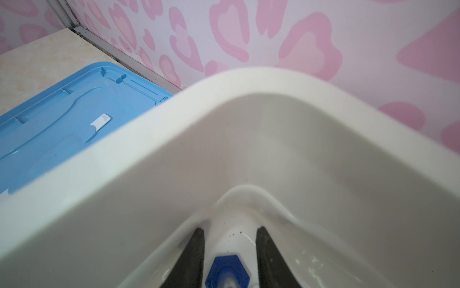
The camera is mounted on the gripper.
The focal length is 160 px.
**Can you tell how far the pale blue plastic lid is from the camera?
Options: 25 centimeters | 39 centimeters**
25 centimeters

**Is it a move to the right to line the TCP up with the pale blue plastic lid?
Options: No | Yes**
No

